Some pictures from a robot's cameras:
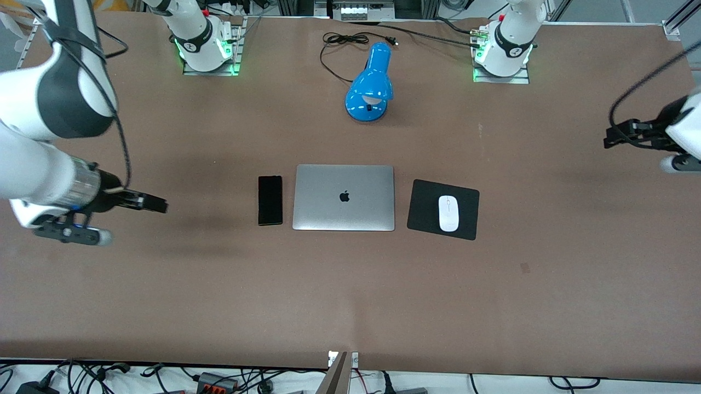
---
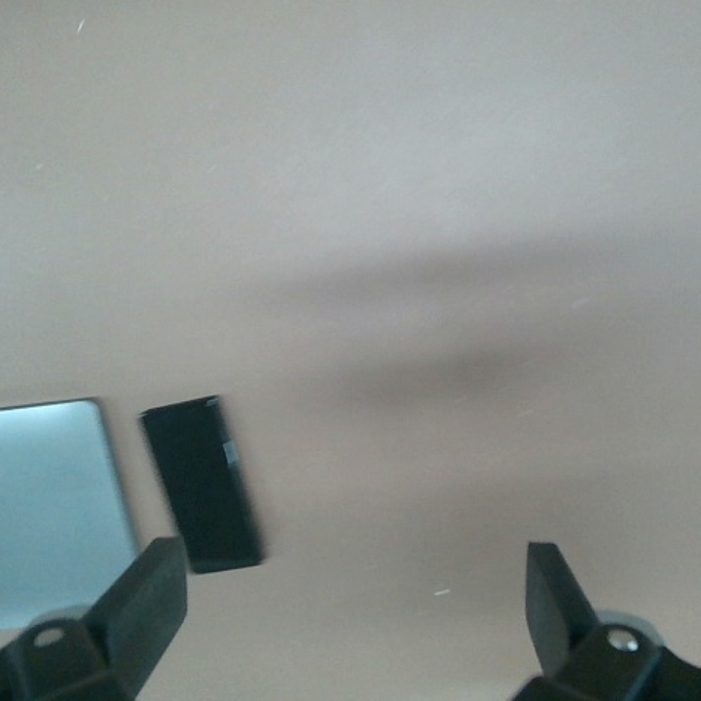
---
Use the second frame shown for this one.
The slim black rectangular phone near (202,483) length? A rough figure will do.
6in
